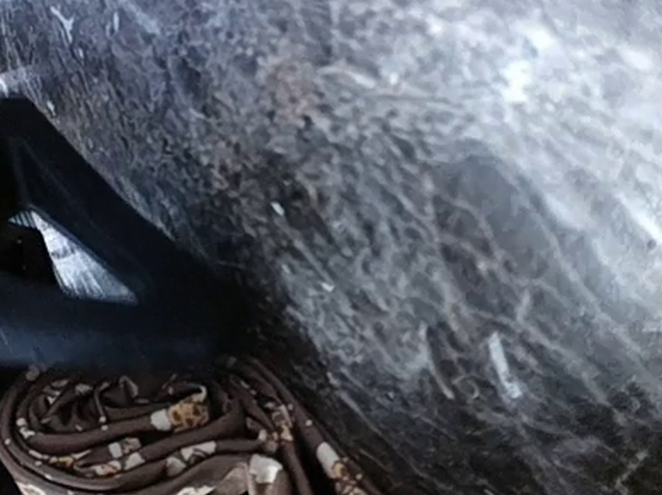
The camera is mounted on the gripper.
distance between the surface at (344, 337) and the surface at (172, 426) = 38 millimeters
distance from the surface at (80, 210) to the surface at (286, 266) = 45 millimeters
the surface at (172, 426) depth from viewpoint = 91 millimeters
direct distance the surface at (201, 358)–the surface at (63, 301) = 23 millimeters
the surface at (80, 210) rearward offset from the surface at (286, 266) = 21 millimeters
